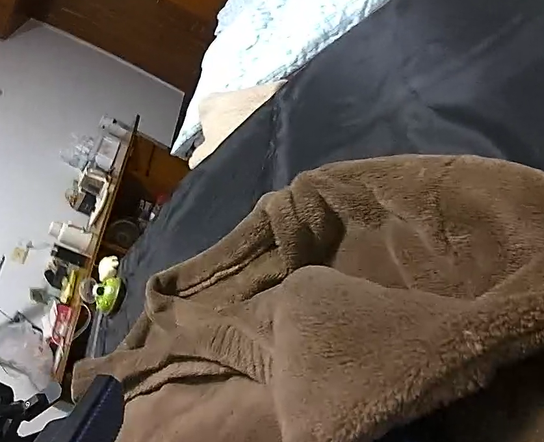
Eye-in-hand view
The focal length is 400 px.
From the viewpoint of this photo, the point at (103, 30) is 3476 mm away.
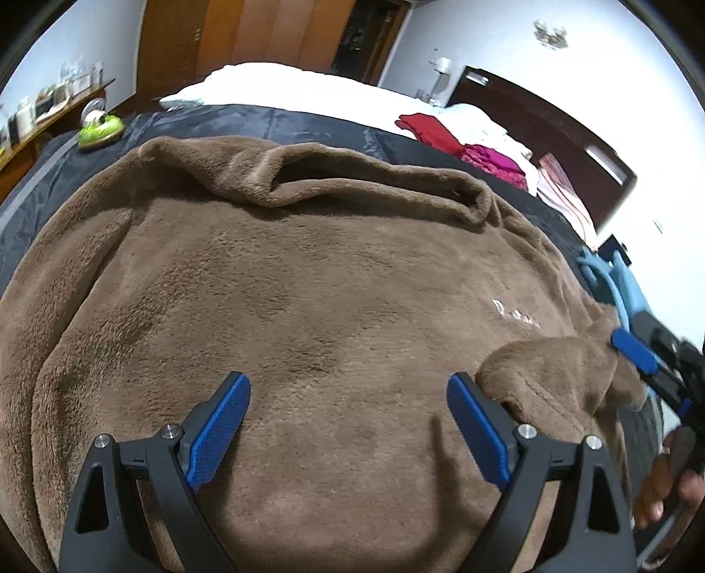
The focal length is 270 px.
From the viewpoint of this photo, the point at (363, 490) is 93 mm away.
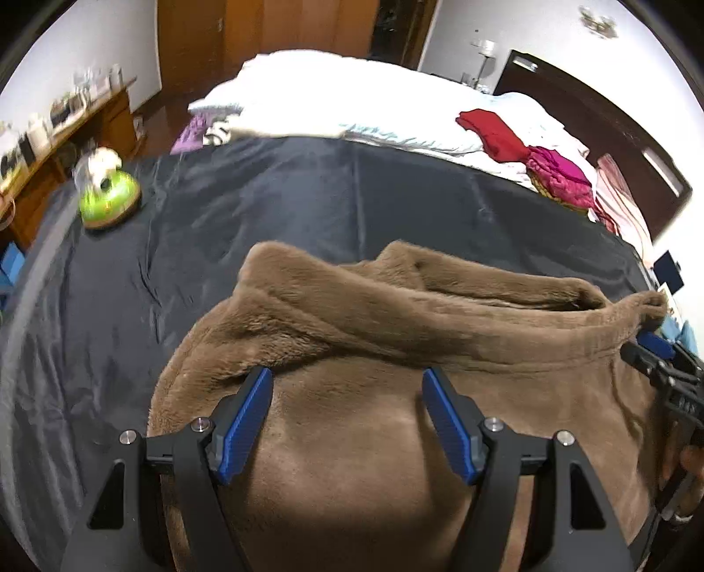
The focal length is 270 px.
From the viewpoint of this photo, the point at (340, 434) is 112 mm away.
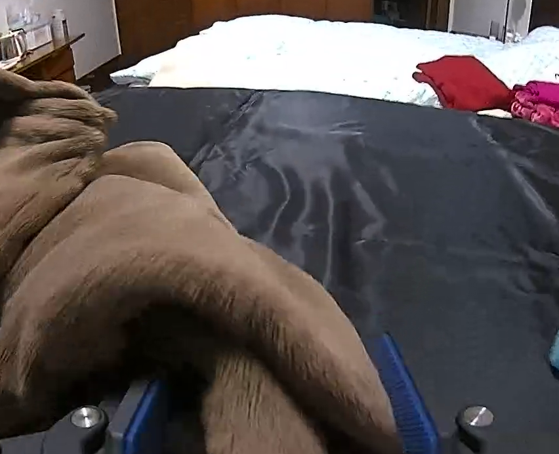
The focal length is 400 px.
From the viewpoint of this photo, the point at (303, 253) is 311 mm away.
